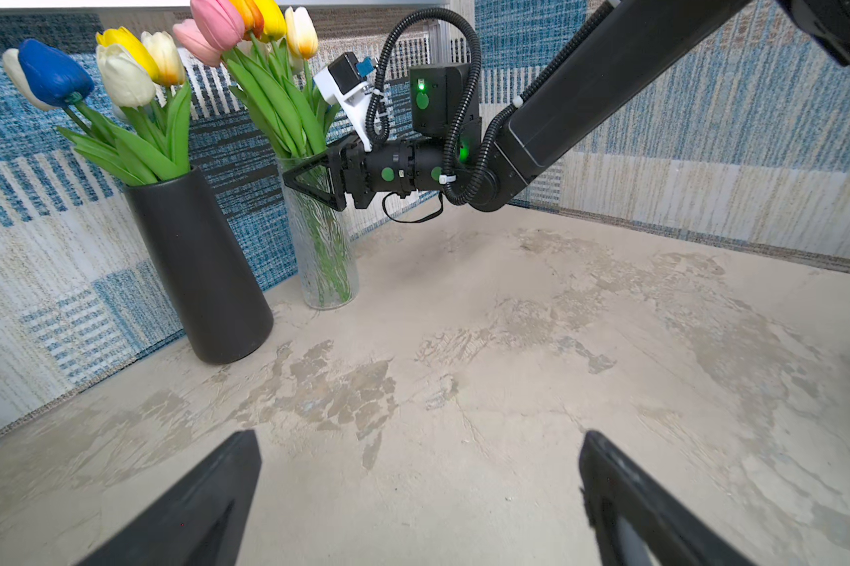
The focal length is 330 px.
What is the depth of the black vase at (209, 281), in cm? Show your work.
True span ~ 20.7 cm
Edge pixels: (163, 182), (244, 356)
Span in pixels = sqrt((244 - 163)**2 + (356 - 182)**2) = 192 px
Distance = focal length * true span / span in pixels = 330 * 20.7 / 192 = 35.6 cm
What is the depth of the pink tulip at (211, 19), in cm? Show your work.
True span ~ 3.7 cm
Edge pixels: (198, 28), (234, 5)
Span in pixels = sqrt((234 - 198)**2 + (28 - 5)**2) = 43 px
Distance = focal length * true span / span in pixels = 330 * 3.7 / 43 = 28.4 cm
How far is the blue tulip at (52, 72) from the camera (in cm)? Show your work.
True span ~ 3.8 cm
Edge pixels: (36, 97), (65, 54)
Span in pixels = sqrt((65 - 36)**2 + (97 - 54)**2) = 52 px
Distance = focal length * true span / span in pixels = 330 * 3.8 / 52 = 24.1 cm
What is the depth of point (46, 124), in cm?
36.4
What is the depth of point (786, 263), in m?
0.450
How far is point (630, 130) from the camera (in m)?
0.567
